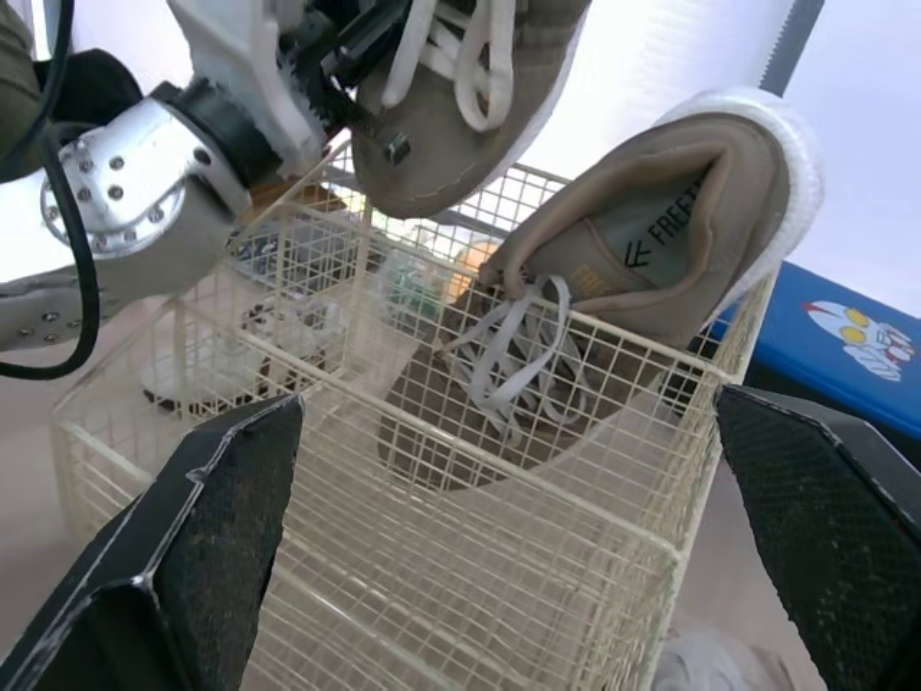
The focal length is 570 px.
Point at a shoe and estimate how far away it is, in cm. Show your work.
Pixel: (648, 245)
Edges: (543, 206), (672, 345)
Apparent size = √((672 - 543)² + (345 - 206)²) = 190 px
True size ≈ 7.9 cm
Distance from the camera = focal length × true size / apparent size = 570 × 7.9 / 190 = 23.7 cm
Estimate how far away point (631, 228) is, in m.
0.234
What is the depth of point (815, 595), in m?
0.072
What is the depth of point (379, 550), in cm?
33.3
